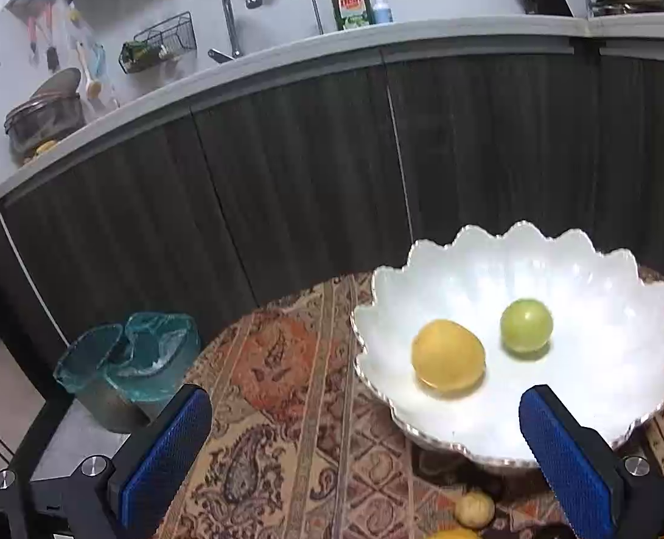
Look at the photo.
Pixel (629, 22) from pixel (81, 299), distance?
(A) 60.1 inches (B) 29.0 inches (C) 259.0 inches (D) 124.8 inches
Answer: (A) 60.1 inches
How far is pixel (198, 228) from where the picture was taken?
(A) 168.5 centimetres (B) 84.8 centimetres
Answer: (B) 84.8 centimetres
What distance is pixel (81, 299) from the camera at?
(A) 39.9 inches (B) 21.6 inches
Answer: (A) 39.9 inches
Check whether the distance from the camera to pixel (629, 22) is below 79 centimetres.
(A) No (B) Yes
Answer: (B) Yes
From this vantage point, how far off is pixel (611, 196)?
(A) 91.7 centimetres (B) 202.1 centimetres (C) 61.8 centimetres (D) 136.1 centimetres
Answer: (C) 61.8 centimetres
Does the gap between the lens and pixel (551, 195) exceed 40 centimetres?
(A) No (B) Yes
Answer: (B) Yes
